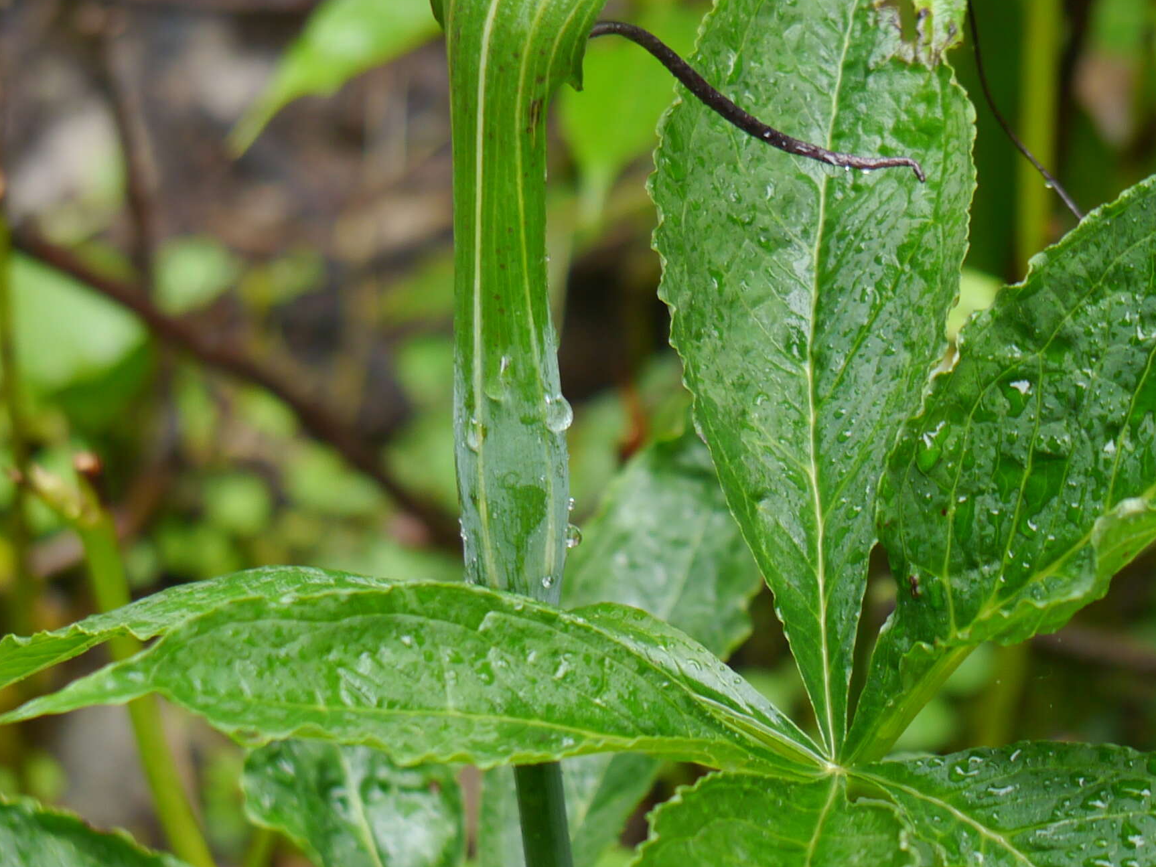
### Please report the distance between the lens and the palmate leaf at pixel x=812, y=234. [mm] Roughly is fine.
About 340mm from the camera.

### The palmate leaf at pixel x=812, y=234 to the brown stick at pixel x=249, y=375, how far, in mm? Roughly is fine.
It comes to 265mm.

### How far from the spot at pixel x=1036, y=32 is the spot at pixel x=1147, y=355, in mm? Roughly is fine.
Roughly 243mm.

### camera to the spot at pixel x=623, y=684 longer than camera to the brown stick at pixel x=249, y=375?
no

